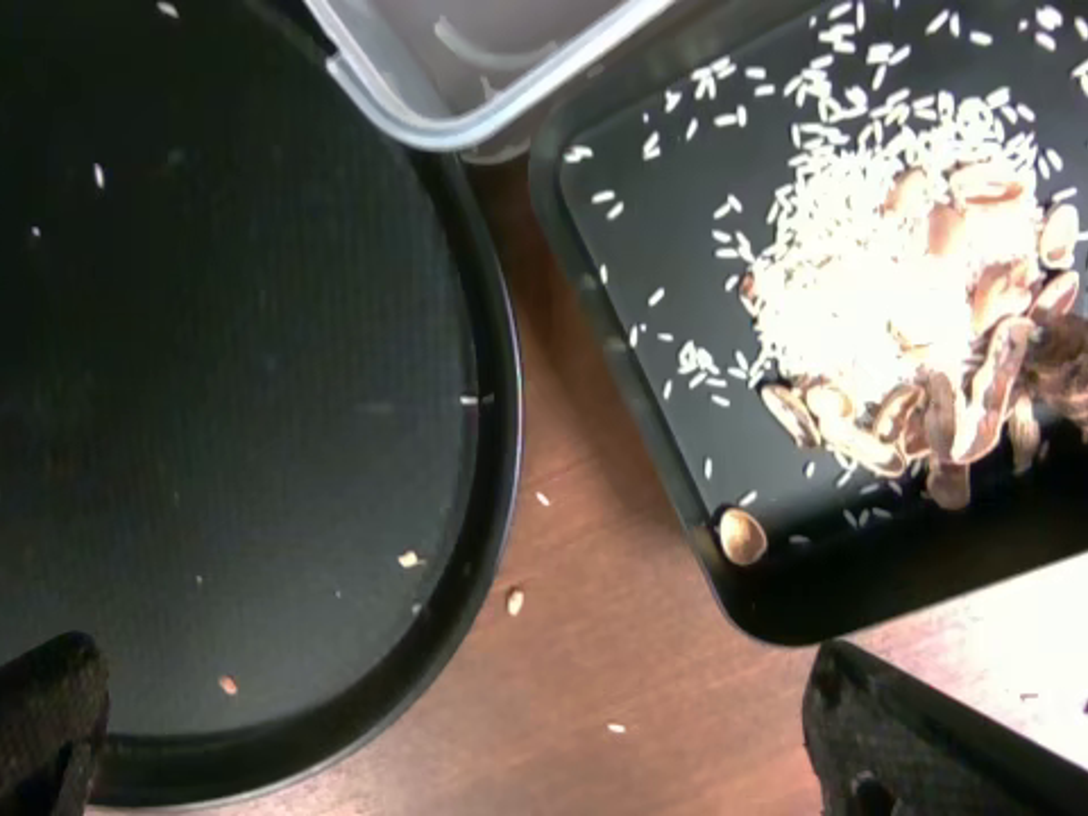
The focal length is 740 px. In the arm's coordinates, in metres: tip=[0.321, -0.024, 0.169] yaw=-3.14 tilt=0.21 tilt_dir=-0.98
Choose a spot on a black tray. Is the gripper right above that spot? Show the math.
Black tray: pixel (833, 585)
Going straight down, the gripper lands at: (510, 388)
Error right in the picture: about 0.113 m
Error up in the picture: about -0.065 m
Picture right, in the arm's axes = (cos(yaw), sin(yaw)) = (cos(-3.14), sin(-3.14)) = (-1.000, -0.002)
Picture up, in the arm's axes = (-sin(yaw), cos(yaw)) = (0.002, -1.000)
Move = error right * picture right + error up * picture up = 0.113 * (-1.000, -0.002) + (-0.065) * (0.002, -1.000) = (-0.113, 0.065) m
New position = tip + move = (0.321, -0.024) + (-0.113, 0.065) = (0.208, 0.041) m
Distance to move = sqrt((-0.113)^2 + 0.065^2) = 0.130 m
Lined up (within 0.02 m)? 0.130 >= 0.02, so no
